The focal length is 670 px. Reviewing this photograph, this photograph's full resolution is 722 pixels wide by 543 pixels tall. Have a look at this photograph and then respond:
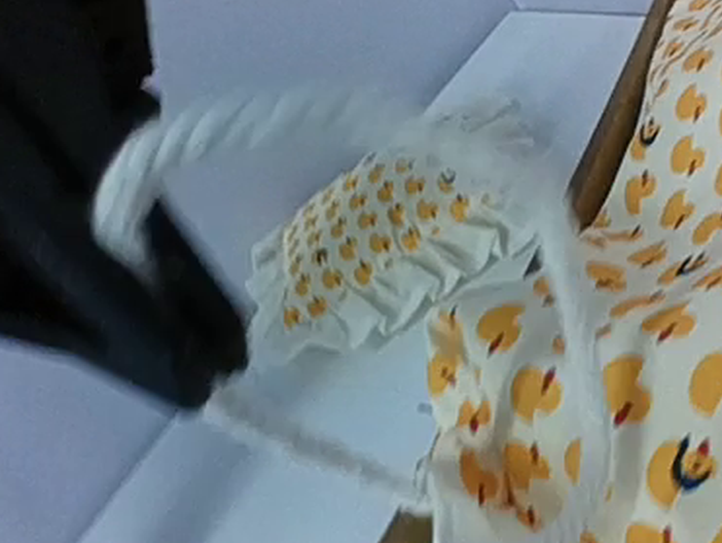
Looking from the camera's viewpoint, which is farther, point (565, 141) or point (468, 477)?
point (565, 141)

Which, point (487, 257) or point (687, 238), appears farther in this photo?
point (487, 257)

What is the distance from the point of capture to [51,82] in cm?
9.0

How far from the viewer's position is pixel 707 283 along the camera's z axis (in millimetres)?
157

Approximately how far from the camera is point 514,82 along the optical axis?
0.568 meters

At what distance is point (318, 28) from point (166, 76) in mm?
142

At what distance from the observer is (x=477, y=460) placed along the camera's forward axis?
0.176 m

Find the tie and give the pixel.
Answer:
[565,261]

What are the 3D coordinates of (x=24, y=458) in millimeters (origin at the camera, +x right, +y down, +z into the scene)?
(-293, 162, 518)

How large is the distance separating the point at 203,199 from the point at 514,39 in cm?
32.9

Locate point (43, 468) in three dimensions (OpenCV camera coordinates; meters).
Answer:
(-0.281, 0.173, 0.530)

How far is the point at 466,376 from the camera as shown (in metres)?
0.185

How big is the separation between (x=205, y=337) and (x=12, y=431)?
1.697 ft

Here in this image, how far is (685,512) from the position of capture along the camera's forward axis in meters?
0.125

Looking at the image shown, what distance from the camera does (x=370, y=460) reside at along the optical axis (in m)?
0.418

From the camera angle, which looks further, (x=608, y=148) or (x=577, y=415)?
(x=608, y=148)

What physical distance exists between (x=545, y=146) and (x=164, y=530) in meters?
0.427

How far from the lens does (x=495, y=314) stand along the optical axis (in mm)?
183
